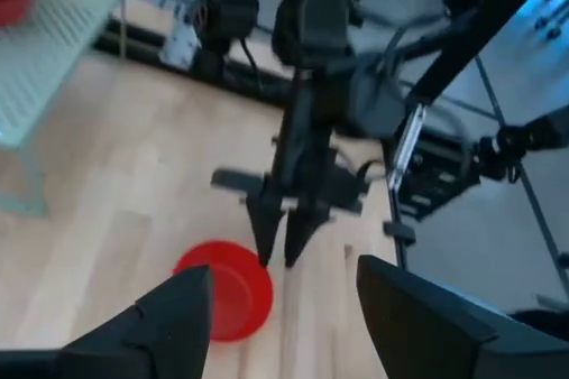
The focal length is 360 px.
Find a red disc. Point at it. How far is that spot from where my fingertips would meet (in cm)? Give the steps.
Where the fingertips would meet: at (282, 269), depth ≈ 11.0 cm
Red disc: at (241, 279), depth ≈ 45.6 cm
Forward = object depth − fingertip depth = 45.6 − 11.0 = 34.6 cm
Right of the fingertips ≈ -1.9 cm
Down from the fingertips ≈ 7.4 cm
Straight-line distance = √(forward² + right² + down²) = √(34.6² + (-1.9)² + 7.4²) = 35.4 cm
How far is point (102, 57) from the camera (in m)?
0.593
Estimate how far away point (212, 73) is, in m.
0.622
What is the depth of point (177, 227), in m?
0.477
